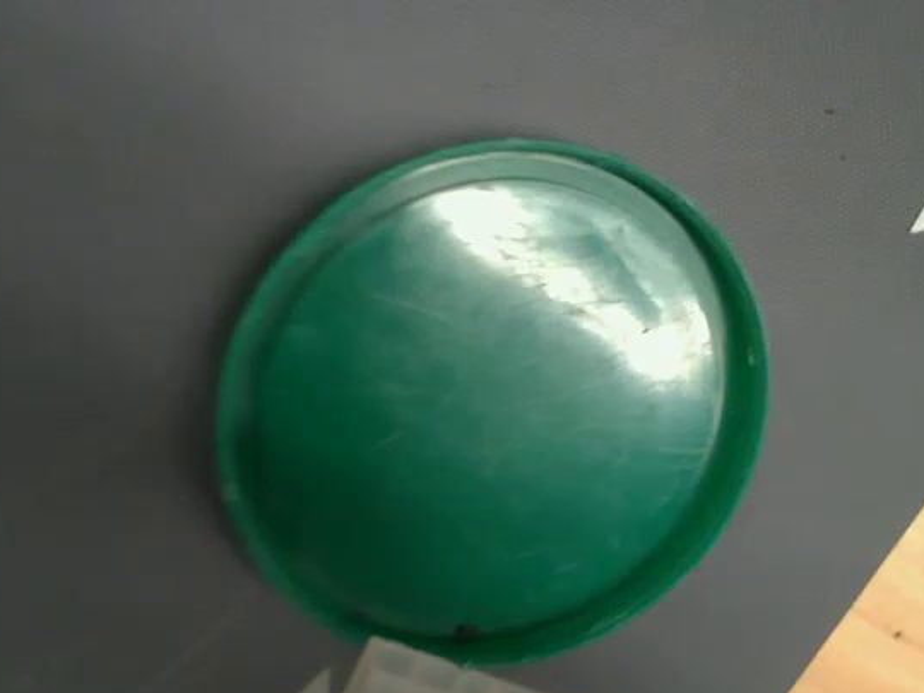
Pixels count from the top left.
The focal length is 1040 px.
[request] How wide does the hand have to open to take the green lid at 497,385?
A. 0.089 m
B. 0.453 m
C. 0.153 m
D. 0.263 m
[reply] A. 0.089 m
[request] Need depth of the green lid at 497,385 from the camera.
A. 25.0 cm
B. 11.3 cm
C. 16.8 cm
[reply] C. 16.8 cm
